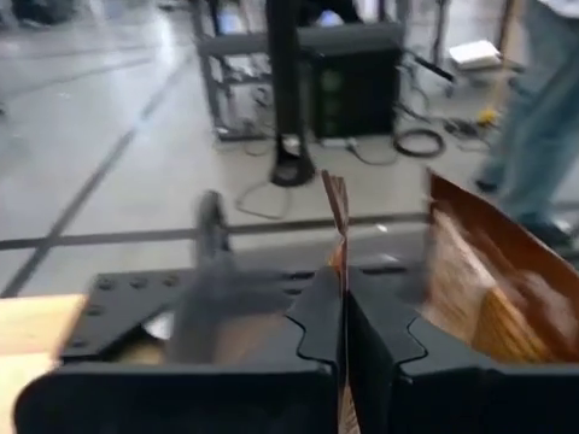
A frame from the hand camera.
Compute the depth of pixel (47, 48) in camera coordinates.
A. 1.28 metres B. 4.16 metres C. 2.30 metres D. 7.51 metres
B. 4.16 metres

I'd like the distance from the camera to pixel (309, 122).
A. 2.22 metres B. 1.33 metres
A. 2.22 metres

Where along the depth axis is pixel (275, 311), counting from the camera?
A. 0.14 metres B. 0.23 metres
B. 0.23 metres

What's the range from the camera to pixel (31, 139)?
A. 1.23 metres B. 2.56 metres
B. 2.56 metres

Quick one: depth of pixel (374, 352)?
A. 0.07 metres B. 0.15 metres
A. 0.07 metres

